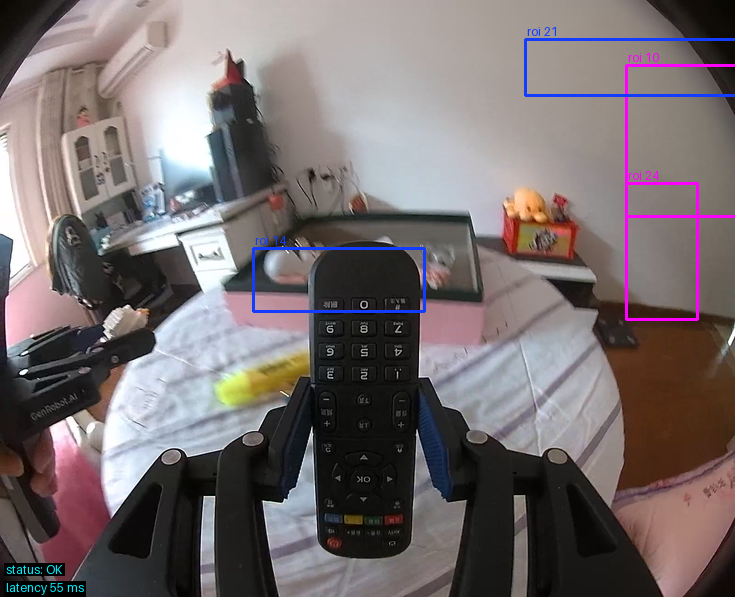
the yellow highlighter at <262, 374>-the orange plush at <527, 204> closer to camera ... yellow highlighter
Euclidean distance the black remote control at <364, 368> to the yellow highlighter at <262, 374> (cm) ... 15.7
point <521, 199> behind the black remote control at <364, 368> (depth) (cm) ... 85.9
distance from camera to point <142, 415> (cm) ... 20.9
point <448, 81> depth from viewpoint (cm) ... 88.4
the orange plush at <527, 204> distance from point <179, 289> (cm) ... 255.7
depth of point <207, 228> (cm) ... 100.3
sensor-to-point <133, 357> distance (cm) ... 13.9
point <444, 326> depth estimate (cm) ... 24.3
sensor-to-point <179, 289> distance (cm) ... 210.7
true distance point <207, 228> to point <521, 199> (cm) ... 129.7
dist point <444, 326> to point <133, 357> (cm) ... 24.5
